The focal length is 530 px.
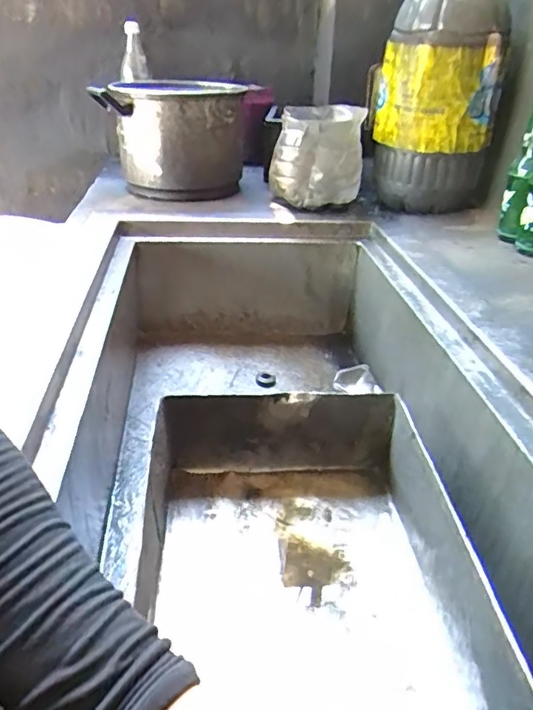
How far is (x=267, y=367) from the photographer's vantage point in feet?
2.887

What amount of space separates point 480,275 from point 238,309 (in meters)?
0.422

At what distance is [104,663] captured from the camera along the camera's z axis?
0.258 metres

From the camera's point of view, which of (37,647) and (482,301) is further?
(482,301)

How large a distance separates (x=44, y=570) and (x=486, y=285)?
0.616m

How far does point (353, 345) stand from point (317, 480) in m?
0.350

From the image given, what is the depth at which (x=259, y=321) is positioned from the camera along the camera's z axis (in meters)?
0.993

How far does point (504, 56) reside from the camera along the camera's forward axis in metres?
0.811

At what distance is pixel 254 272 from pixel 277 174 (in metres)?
0.196

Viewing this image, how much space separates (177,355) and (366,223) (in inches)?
15.63

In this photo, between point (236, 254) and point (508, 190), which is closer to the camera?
point (508, 190)

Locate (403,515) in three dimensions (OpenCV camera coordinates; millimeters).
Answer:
(157, 184, 624)

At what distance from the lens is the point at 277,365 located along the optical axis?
0.888 m

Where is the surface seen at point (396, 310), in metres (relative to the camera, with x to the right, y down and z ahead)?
(0.189, -0.065, 0.779)

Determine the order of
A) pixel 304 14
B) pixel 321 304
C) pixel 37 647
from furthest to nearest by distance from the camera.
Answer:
pixel 304 14 > pixel 321 304 > pixel 37 647

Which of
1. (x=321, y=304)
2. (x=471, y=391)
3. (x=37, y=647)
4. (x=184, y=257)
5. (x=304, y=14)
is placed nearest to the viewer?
(x=37, y=647)

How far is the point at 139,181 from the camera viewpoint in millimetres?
1004

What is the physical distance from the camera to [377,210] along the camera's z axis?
100.1 cm

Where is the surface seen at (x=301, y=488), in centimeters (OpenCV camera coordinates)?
(4.3, 16.2, 66.1)

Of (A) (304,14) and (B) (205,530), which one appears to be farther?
(A) (304,14)

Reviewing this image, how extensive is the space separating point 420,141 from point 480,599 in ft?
2.347

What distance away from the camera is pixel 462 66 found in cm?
81.8

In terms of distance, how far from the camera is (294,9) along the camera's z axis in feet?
4.572
